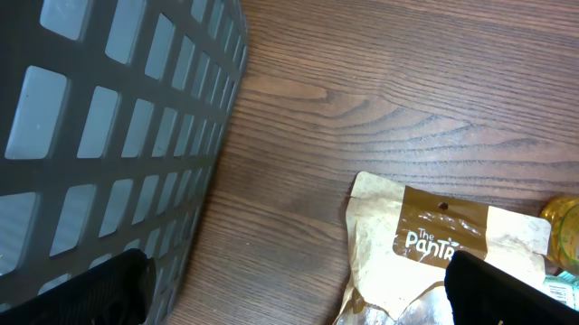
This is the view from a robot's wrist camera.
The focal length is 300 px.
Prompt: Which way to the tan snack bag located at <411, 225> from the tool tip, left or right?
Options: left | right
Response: right

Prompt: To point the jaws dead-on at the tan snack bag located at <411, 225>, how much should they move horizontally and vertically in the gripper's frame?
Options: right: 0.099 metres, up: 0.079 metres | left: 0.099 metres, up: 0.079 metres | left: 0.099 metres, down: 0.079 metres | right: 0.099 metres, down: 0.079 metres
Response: right: 0.099 metres, down: 0.079 metres

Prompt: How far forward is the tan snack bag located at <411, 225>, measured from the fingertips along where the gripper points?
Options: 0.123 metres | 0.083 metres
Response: 0.123 metres

